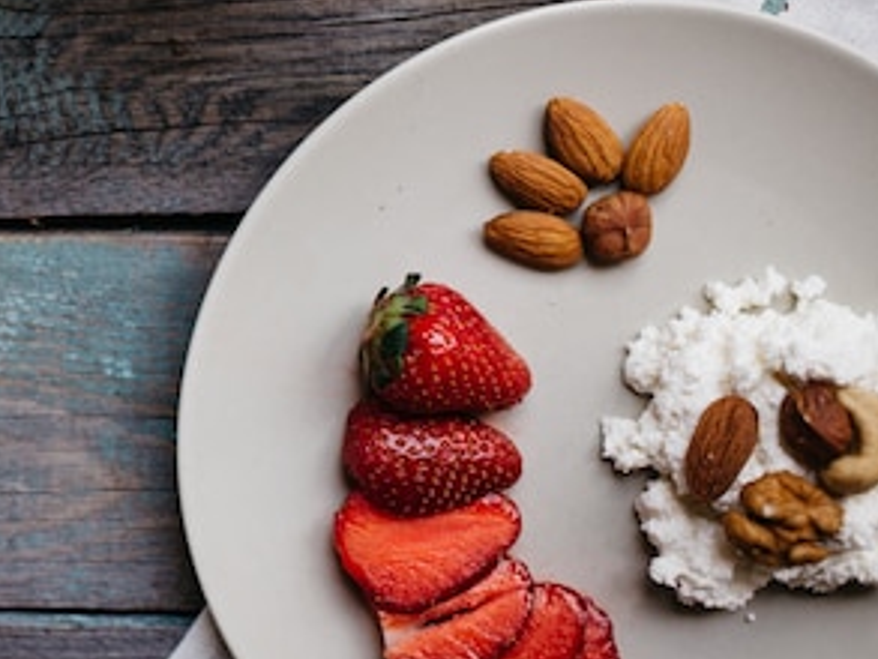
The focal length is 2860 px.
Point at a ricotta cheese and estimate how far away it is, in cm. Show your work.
Position in the image: (753, 372)
Opposite edges: (717, 606), (813, 277)
Span in pixels = sqrt((813 - 717)**2 + (606 - 277)**2) = 343 px
Real span ~ 8.6 cm
Distance = focal length * real span / span in pixels = 2860 * 8.6 / 343 = 71.7 cm
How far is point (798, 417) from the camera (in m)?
0.70
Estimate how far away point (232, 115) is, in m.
0.75
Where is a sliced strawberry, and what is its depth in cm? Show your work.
Position in the image: (421, 549)
Opposite edges: (340, 558), (519, 531)
Span in pixels = sqrt((519 - 340)**2 + (558 - 531)**2) = 181 px
Real span ~ 4.6 cm
Distance = focal length * real span / span in pixels = 2860 * 4.6 / 181 = 72.7 cm
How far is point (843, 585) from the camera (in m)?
0.72
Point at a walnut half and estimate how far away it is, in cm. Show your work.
Position in the image: (783, 519)
Opposite edges: (723, 519), (840, 519)
Span in pixels = 840 - 723 = 117 px
Real span ~ 2.9 cm
Distance = focal length * real span / span in pixels = 2860 * 2.9 / 117 = 70.9 cm
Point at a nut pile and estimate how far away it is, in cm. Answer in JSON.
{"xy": [789, 495], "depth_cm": 70.3}
